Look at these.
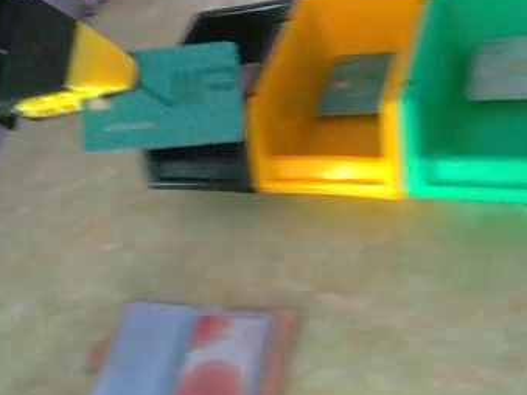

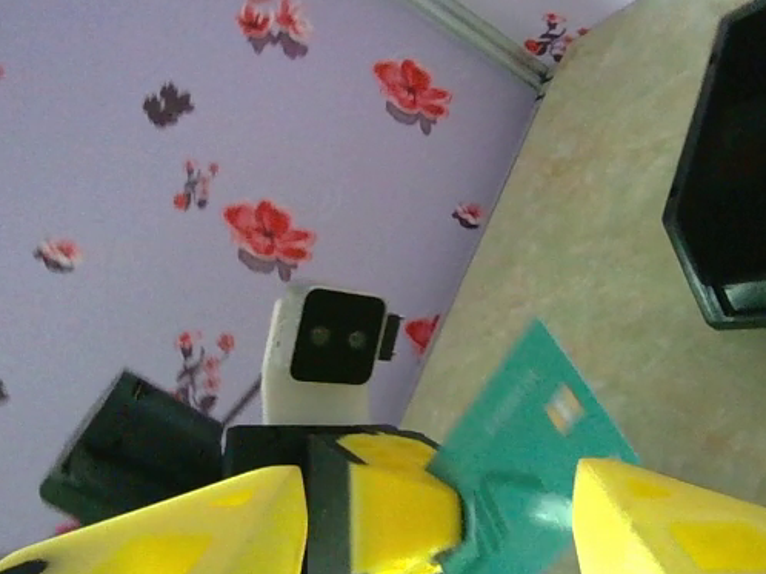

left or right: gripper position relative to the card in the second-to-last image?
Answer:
right
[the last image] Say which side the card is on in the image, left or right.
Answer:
right
